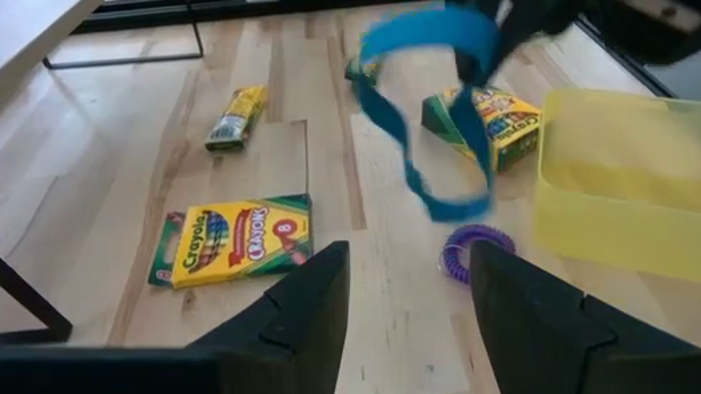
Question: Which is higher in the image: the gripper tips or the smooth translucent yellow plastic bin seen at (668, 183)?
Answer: The smooth translucent yellow plastic bin seen at (668, 183) is higher in the image.

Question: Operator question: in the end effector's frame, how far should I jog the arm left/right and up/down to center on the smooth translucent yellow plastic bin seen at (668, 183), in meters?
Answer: Go 0.23 meters to the right and 0.07 meters down.

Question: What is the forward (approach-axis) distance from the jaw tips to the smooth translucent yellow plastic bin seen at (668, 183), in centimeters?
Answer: That'd be 24 centimeters.

